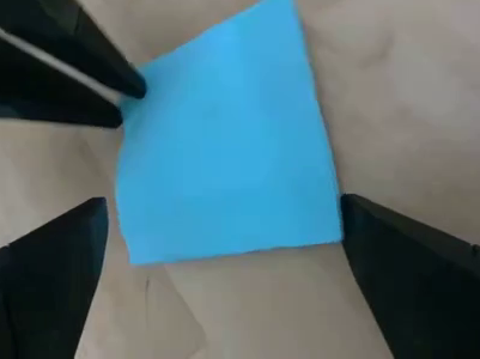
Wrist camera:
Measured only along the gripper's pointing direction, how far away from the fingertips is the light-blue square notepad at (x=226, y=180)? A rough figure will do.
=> 0.01 metres
